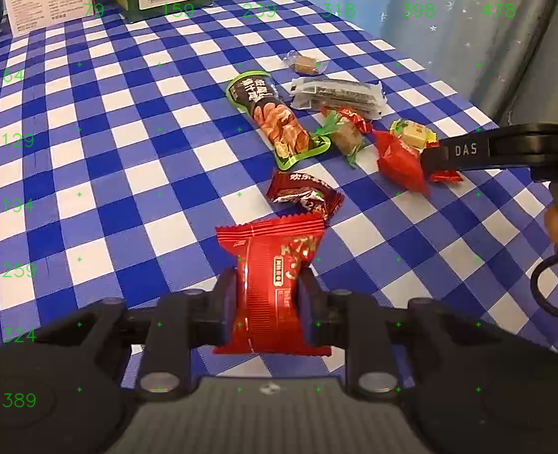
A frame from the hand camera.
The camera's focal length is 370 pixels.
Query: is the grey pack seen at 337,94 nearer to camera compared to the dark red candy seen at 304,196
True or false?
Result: false
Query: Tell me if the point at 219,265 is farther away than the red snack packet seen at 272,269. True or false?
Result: true
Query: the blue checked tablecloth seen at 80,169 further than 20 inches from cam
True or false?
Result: false
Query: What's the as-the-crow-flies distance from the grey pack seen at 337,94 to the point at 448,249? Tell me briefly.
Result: About 6.5 inches apart.
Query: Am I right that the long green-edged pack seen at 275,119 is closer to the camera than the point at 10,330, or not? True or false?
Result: false
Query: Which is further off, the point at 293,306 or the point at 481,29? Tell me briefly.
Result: I think the point at 481,29.
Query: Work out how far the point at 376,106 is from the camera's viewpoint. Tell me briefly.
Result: I'd estimate 12.5 inches.
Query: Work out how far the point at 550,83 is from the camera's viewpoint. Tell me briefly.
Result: Looks like 34.7 inches.
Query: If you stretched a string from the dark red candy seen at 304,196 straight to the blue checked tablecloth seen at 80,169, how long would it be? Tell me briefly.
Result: Best guess: 6.9 inches.
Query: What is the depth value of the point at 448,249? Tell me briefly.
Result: It's 9.9 inches away.
